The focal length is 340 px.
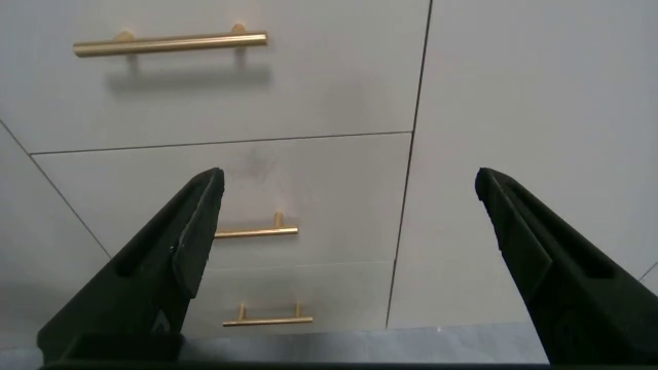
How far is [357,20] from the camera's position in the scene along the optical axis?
26.3 cm

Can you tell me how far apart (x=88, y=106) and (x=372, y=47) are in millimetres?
259

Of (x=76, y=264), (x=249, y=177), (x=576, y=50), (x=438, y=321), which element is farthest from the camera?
(x=438, y=321)

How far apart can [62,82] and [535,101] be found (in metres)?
0.43

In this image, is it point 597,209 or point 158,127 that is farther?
point 597,209

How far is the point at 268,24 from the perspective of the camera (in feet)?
0.86

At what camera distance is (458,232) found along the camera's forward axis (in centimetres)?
46.1

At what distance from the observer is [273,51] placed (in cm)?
27.8

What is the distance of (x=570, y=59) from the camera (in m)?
0.29

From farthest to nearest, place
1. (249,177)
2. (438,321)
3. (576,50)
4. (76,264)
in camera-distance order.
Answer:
(438,321), (76,264), (249,177), (576,50)

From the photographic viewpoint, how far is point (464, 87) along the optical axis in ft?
1.01

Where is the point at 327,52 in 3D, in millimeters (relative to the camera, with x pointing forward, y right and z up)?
(281, 1, 110)

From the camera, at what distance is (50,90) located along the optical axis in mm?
291

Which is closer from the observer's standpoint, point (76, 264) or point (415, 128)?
point (415, 128)

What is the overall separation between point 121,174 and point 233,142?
0.13 meters

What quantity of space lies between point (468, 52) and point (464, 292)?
0.44 m

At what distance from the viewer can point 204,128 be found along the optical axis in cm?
32.7

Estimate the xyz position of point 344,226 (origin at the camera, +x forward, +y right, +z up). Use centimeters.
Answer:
(44.1, 2.4, -5.6)

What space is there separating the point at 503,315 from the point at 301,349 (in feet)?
1.32

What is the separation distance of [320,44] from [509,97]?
188mm

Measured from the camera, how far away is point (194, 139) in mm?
335

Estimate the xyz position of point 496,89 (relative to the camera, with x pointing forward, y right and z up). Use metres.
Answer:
(0.313, 0.159, 0.088)

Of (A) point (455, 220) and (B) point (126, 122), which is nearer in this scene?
(B) point (126, 122)
